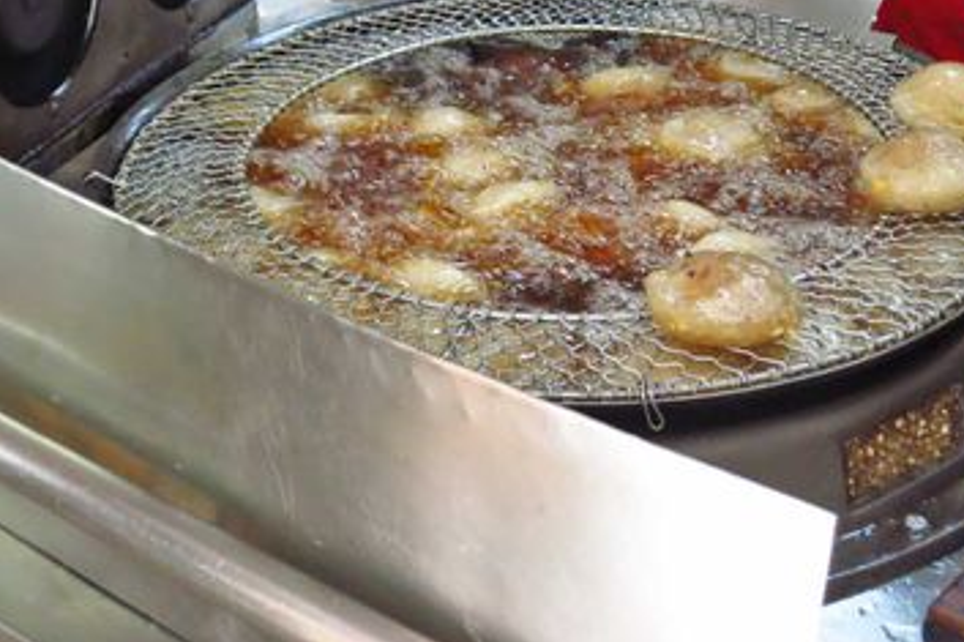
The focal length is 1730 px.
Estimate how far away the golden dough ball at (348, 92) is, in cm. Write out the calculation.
Edges: (317, 102), (382, 82)
Actual span ~ 7.0 cm
Span in pixels = sqrt((382 - 317)**2 + (102 - 82)**2) = 68 px
Depth = focal length * actual span / span in pixels = 1730 * 7.0 / 68 = 178.1 cm
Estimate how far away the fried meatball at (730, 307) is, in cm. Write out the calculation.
Edges: (646, 303), (797, 303)
Actual span ~ 11.6 cm
Span in pixels = 797 - 646 = 151 px
Depth = focal length * actual span / span in pixels = 1730 * 11.6 / 151 = 132.9 cm
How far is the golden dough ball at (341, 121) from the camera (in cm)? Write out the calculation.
Edges: (306, 123), (387, 123)
Actual span ~ 8.0 cm
Span in pixels = 387 - 306 = 81 px
Depth = focal length * actual span / span in pixels = 1730 * 8.0 / 81 = 170.9 cm
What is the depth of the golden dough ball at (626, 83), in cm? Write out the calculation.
Edges: (581, 86), (670, 81)
Actual span ~ 9.3 cm
Span in pixels = sqrt((670 - 581)**2 + (86 - 81)**2) = 89 px
Depth = focal length * actual span / span in pixels = 1730 * 9.3 / 89 = 180.8 cm
